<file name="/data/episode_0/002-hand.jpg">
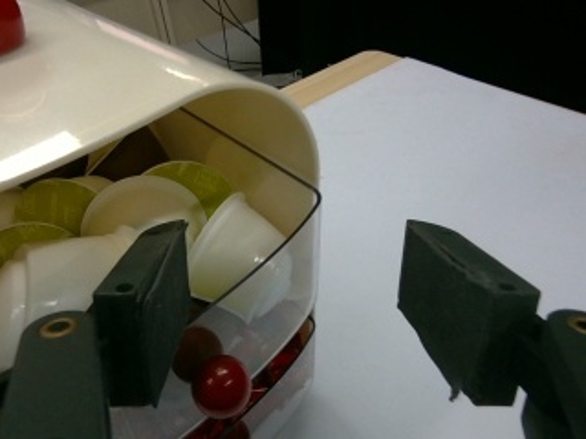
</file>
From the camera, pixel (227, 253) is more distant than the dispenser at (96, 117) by 0.048 meters.
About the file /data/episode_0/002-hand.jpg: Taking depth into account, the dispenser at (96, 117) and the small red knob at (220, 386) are 0.074 meters apart.
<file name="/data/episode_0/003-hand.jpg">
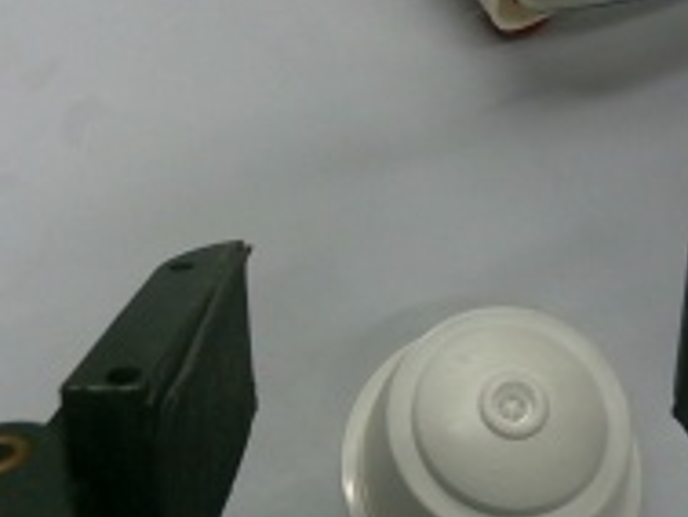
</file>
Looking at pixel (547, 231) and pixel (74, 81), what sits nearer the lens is pixel (547, 231).
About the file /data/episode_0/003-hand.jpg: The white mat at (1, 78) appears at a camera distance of 0.193 meters.
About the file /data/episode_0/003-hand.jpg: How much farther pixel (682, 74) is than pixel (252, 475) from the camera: 0.037 meters.
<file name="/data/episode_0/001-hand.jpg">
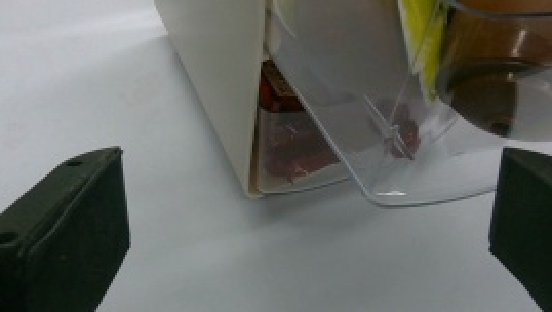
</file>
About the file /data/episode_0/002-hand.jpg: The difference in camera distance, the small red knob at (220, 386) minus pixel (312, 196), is -0.034 meters.
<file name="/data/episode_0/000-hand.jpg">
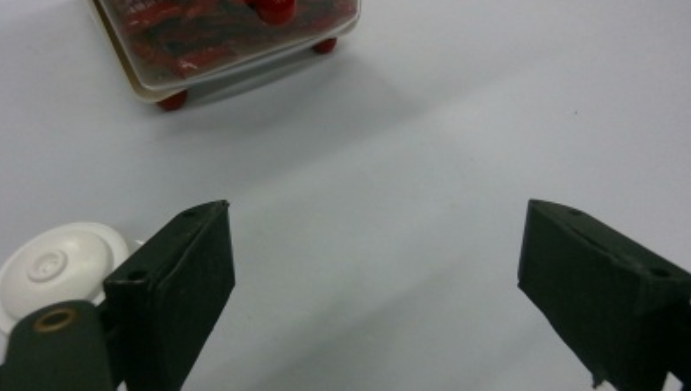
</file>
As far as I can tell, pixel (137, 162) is 0.174 meters from the camera.
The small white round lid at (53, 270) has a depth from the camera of 0.106 meters.
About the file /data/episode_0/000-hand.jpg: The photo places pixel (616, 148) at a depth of 0.193 meters.
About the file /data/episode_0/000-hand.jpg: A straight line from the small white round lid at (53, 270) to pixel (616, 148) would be 0.242 meters long.
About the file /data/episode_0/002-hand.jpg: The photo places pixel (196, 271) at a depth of 0.126 meters.
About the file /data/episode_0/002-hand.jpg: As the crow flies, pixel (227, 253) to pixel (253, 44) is 2.059 meters.
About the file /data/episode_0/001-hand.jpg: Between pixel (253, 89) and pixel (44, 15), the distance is 0.231 meters.
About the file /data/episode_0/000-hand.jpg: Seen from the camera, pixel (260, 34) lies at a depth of 0.178 meters.
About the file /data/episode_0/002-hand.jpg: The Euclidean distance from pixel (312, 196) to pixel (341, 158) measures 0.290 meters.
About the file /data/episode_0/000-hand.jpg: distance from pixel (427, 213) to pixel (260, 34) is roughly 0.113 meters
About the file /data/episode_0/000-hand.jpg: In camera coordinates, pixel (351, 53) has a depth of 0.231 meters.
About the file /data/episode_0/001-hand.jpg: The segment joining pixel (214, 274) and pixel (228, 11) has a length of 0.118 meters.
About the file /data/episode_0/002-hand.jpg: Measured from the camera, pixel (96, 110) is 0.085 meters away.
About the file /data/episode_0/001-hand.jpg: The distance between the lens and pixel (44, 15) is 0.308 meters.
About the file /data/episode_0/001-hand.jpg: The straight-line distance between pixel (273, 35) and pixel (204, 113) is 0.136 meters.
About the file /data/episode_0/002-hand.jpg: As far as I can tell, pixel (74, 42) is 0.113 meters from the camera.
